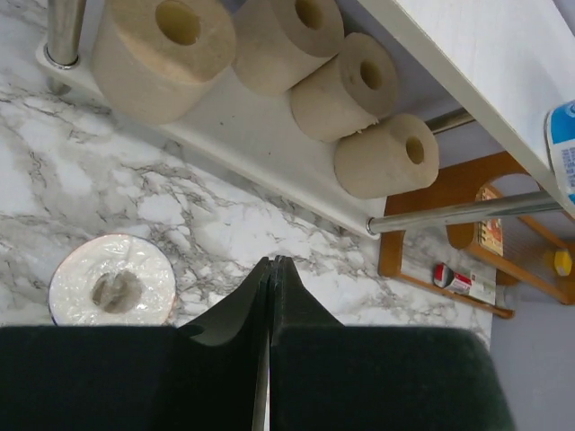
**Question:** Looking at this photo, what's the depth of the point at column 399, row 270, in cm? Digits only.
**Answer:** 63.1

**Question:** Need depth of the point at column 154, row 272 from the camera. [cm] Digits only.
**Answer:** 33.0

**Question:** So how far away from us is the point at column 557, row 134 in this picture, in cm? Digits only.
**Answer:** 28.7

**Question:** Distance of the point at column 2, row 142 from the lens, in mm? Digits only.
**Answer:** 362

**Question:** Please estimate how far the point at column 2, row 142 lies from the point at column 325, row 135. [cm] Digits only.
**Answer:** 38.0

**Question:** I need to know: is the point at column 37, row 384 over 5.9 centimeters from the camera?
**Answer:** no

